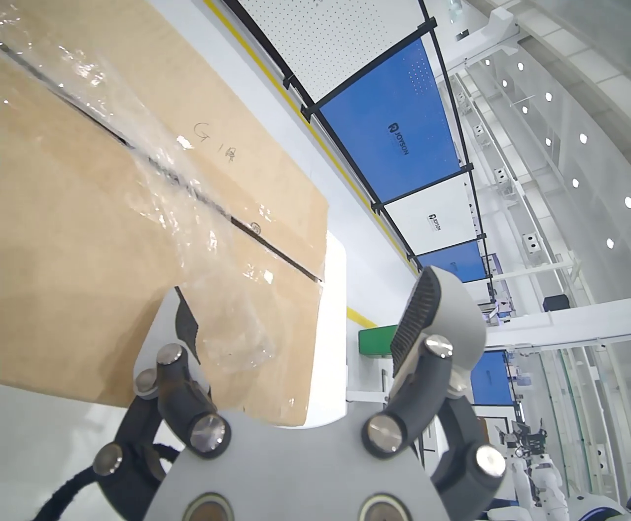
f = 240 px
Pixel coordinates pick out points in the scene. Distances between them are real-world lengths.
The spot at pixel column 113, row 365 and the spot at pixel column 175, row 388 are 6.1 centimetres apart.
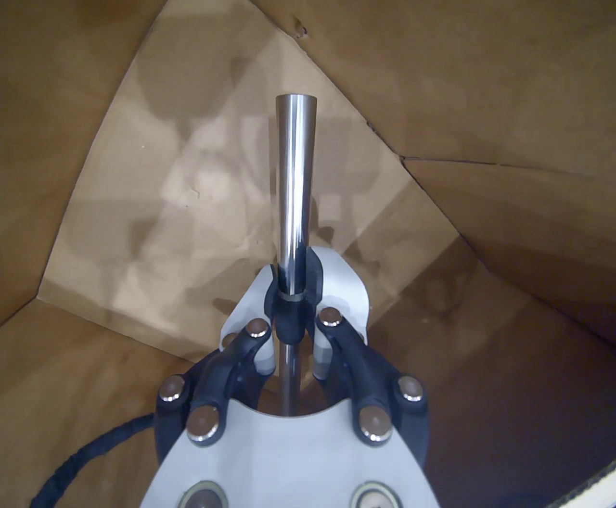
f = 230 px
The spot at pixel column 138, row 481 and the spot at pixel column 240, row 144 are 19.2 centimetres apart.
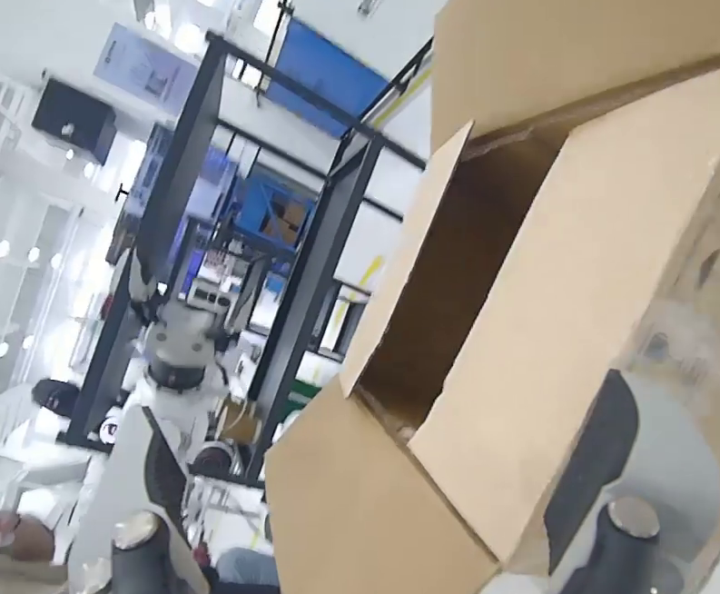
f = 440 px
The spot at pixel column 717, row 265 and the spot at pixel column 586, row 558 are 16.6 centimetres apart.
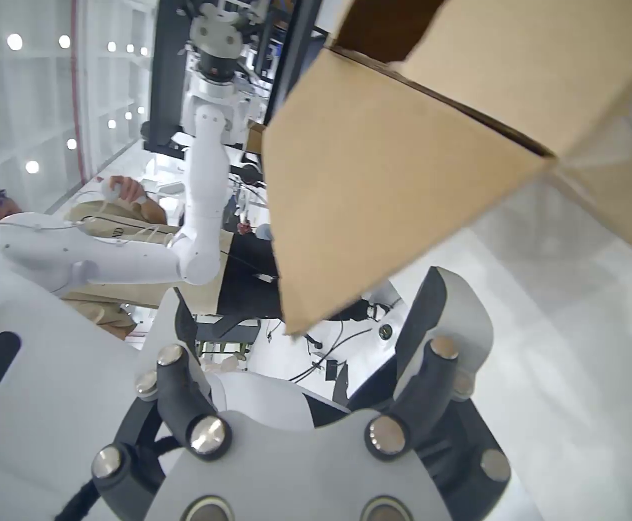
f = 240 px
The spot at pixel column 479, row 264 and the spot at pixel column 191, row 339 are 26.0 centimetres apart.
